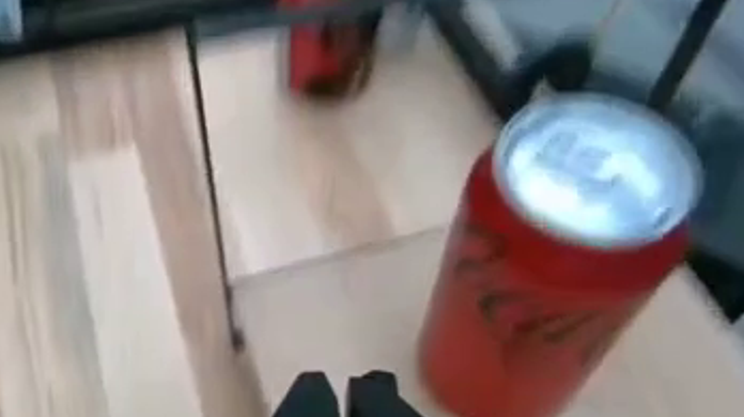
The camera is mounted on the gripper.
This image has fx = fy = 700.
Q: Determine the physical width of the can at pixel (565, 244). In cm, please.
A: 6.3 cm.
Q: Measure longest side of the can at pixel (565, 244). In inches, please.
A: 5.2 in.
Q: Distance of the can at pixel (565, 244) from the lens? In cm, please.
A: 19.1 cm.
